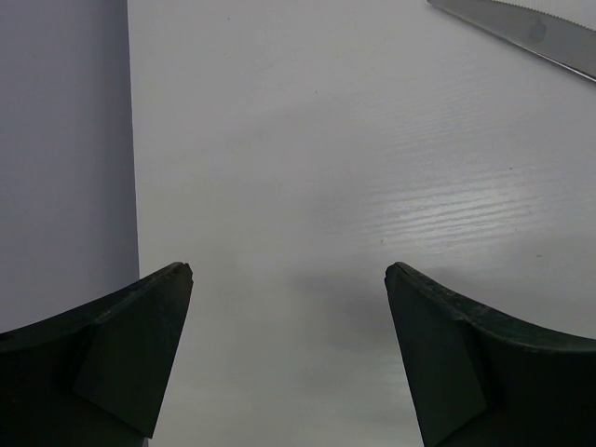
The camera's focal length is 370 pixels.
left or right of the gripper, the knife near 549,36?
right
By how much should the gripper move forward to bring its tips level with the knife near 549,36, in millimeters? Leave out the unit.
90
